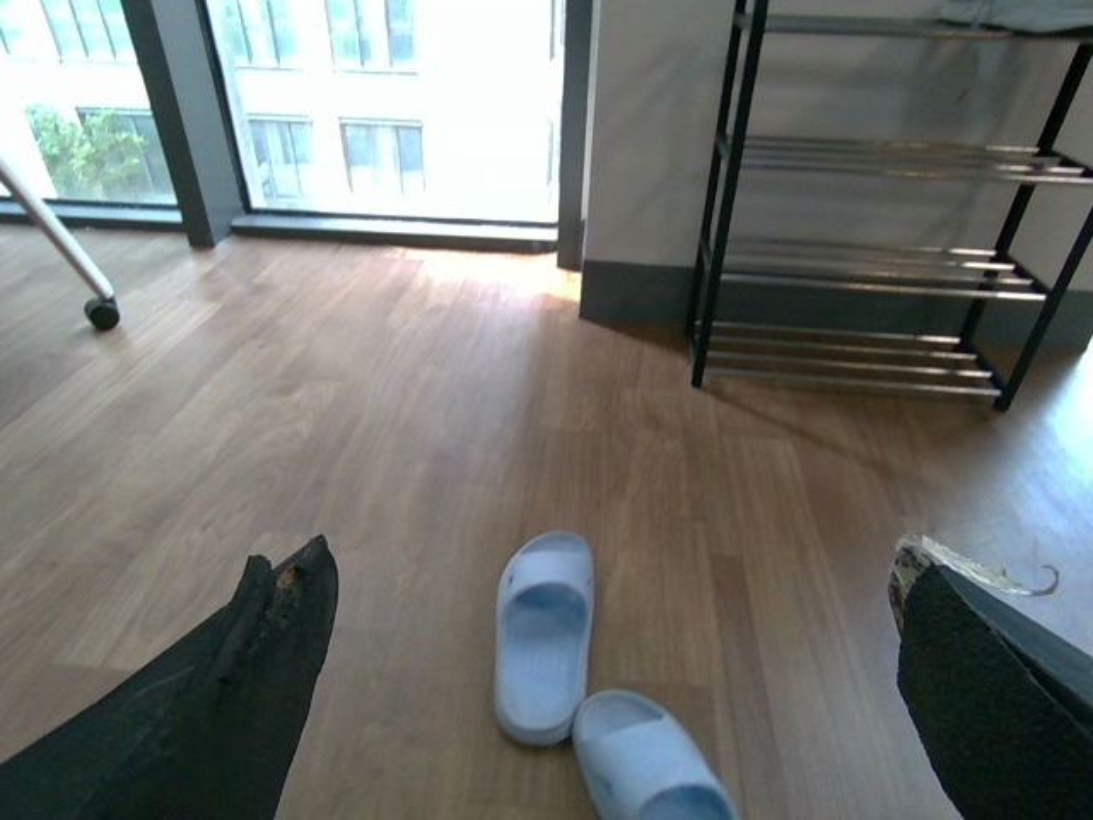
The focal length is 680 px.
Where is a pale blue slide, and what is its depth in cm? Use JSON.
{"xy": [549, 590], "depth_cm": 68.3}
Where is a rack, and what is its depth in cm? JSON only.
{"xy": [977, 277], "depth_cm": 118.8}
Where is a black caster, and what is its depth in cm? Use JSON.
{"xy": [105, 315], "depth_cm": 124.3}
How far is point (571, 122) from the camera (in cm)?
133.1
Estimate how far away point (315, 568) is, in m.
0.09
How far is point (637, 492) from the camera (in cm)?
87.0
